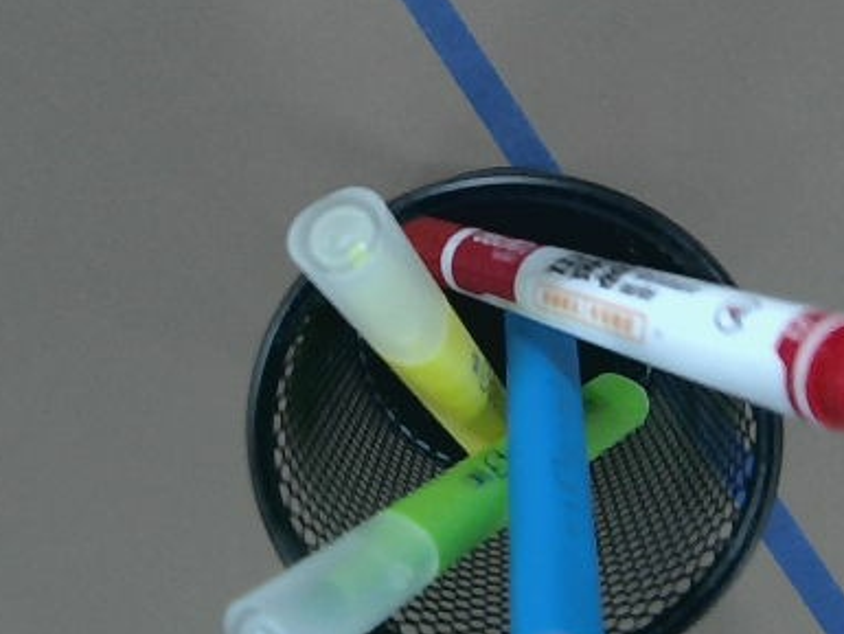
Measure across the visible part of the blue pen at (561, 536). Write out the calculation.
Actual span ≈ 1.3 cm
Opposite edges: (511, 540), (592, 535)
Span in pixels = √((592 - 511)² + (540 - 535)²) = 81 px
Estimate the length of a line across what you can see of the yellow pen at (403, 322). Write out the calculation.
Actual span ≈ 1.4 cm
Opposite edges: (374, 348), (439, 292)
Span in pixels = √((439 - 374)² + (348 - 292)²) = 86 px
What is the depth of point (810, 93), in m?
0.255
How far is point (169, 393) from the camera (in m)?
0.266
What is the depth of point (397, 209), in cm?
17.4
